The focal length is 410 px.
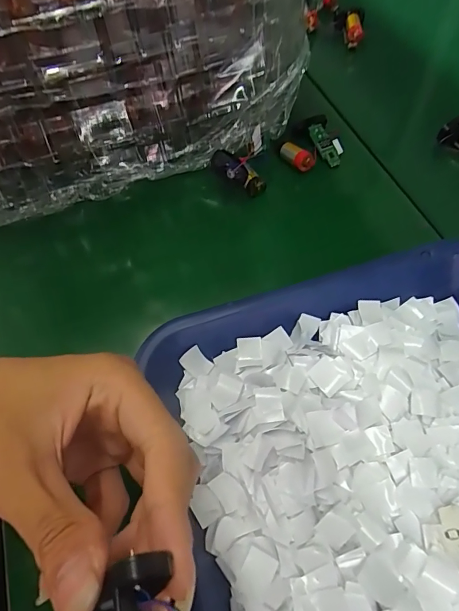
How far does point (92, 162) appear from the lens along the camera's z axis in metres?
0.328

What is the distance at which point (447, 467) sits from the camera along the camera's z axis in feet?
0.709

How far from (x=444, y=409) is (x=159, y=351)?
16.8cm

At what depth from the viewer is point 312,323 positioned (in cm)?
26.3

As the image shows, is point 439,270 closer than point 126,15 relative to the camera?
No

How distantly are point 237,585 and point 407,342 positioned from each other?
0.543 ft

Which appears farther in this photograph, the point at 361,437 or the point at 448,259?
the point at 448,259

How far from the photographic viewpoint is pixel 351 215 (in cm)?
45.4

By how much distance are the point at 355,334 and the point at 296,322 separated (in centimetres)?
3.7

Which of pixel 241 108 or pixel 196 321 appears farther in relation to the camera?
pixel 241 108

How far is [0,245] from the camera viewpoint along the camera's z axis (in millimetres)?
352

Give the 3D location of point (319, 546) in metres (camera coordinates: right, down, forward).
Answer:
(0.046, 0.122, 0.206)

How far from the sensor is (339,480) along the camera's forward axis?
0.217 m

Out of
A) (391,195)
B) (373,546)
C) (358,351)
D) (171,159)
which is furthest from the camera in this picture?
(391,195)

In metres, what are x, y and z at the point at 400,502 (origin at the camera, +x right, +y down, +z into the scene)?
(0.088, 0.102, 0.211)

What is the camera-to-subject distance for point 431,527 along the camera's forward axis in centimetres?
20.4

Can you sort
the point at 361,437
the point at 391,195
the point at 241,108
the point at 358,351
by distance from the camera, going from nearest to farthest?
the point at 361,437 < the point at 358,351 < the point at 241,108 < the point at 391,195

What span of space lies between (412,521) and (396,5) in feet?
2.878

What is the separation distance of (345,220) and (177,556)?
40.6 centimetres

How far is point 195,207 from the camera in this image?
0.406 m

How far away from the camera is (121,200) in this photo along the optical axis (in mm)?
365

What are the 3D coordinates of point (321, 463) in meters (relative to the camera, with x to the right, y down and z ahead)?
(0.049, 0.085, 0.220)

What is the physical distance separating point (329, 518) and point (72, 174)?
12.04 inches
